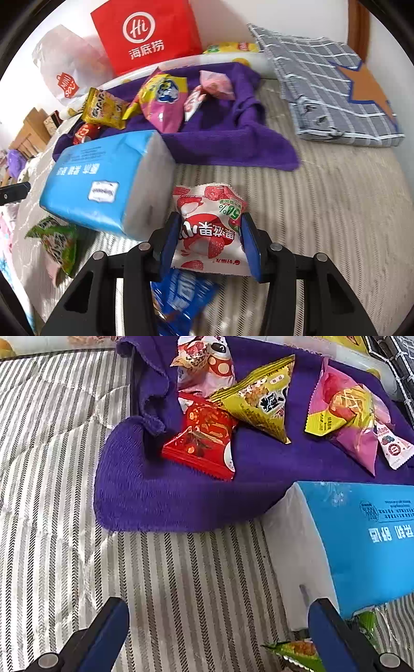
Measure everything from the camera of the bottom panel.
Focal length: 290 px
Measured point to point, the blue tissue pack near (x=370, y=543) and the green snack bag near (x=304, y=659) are 3.1 inches apart.
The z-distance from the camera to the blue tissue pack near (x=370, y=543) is 6.1 inches.
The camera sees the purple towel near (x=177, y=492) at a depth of 6.7 inches.
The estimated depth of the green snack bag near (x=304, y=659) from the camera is 5.4 inches.
